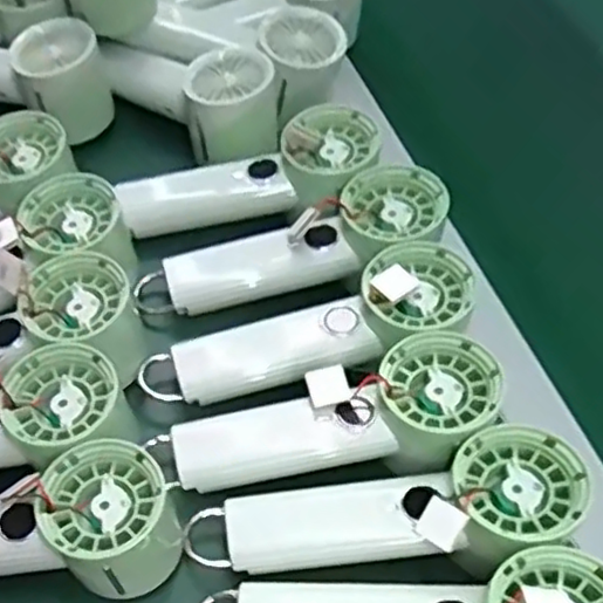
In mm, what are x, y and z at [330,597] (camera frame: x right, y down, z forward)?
(16, 148, 365)

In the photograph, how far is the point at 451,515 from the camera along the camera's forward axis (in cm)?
36.7

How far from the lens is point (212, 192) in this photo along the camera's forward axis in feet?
1.722

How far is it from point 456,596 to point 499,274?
2.061 ft

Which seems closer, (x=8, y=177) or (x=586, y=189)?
(x=8, y=177)

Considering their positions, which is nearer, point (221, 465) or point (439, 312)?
point (221, 465)

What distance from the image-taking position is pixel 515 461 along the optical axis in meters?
0.395

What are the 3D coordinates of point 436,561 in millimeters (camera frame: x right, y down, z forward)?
(70, 135, 389)

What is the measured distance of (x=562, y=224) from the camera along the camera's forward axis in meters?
0.921

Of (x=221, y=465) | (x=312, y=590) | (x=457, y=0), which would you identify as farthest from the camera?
(x=457, y=0)

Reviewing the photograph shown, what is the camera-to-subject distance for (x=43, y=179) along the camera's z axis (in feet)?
1.574

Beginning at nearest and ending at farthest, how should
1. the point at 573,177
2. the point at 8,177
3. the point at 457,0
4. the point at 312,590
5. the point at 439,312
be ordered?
1. the point at 312,590
2. the point at 439,312
3. the point at 8,177
4. the point at 457,0
5. the point at 573,177

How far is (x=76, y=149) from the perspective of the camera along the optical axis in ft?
1.940

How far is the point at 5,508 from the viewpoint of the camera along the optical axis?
353 mm

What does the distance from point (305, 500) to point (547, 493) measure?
0.119 m

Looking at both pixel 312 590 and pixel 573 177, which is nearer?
pixel 312 590

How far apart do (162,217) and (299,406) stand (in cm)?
18.2

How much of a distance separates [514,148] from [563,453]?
1.817 ft

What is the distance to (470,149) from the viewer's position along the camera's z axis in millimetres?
884

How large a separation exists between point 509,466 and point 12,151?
367 millimetres

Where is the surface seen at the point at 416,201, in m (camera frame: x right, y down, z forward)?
(0.068, -0.058, 0.506)

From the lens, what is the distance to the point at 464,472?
0.388 m

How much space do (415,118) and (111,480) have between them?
2.027 feet
